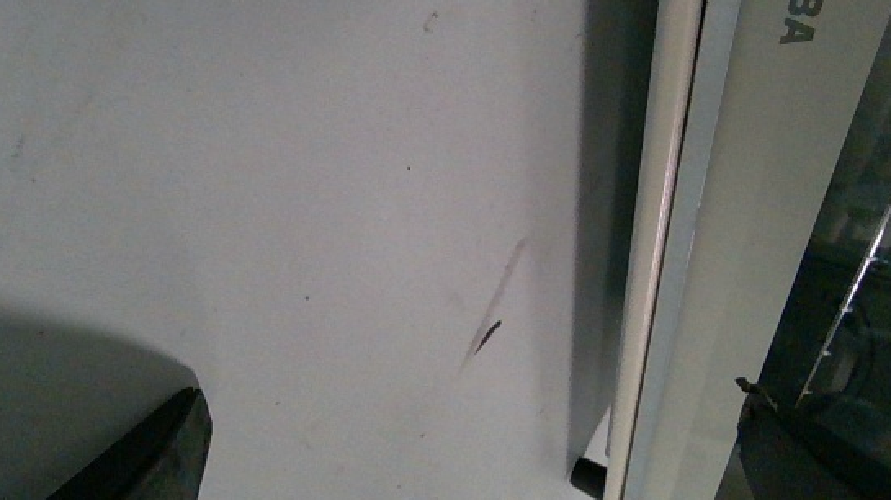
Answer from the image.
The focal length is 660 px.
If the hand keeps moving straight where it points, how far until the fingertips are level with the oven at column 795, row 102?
6.5 centimetres
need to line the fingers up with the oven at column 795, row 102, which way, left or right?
right
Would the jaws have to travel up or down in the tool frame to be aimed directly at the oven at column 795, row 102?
up
